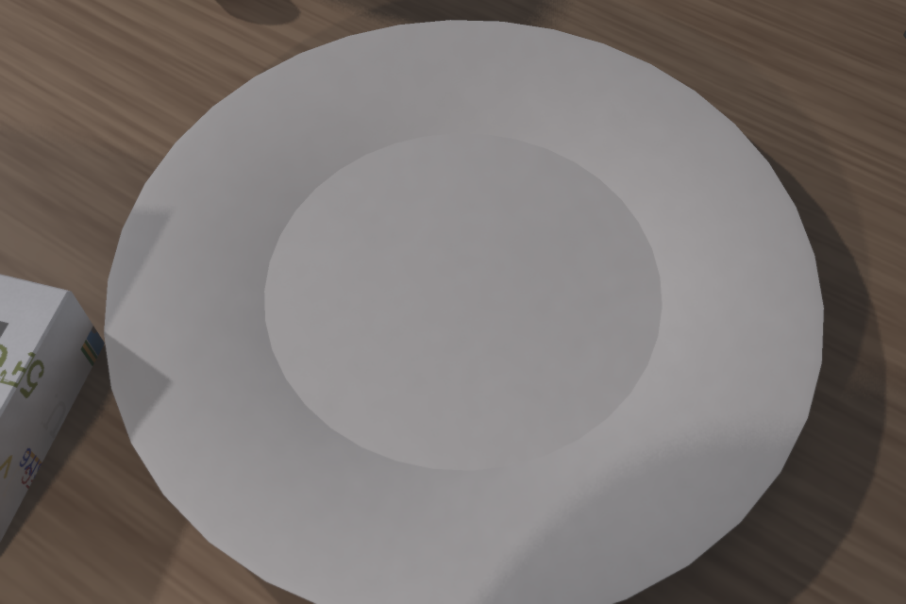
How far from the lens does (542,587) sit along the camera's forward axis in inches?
10.71

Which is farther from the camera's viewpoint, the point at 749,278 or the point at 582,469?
the point at 749,278

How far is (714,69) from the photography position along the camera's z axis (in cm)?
39.3

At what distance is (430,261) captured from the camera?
34.1 centimetres

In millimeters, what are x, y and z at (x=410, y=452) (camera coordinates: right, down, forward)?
(-13, 47, 303)

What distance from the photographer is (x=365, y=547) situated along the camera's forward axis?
28.0 cm

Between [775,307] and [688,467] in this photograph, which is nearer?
[688,467]

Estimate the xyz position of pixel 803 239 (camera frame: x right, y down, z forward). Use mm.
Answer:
(120, -21, 332)

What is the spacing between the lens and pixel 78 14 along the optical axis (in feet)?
1.356

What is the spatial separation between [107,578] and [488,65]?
0.750 feet

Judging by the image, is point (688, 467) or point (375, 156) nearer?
point (688, 467)

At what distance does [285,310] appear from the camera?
0.331 meters

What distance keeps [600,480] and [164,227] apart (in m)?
0.172

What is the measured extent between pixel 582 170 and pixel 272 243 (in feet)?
0.384

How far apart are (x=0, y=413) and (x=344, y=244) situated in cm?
12.4

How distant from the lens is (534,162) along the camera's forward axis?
364 mm

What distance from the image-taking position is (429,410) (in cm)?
31.1
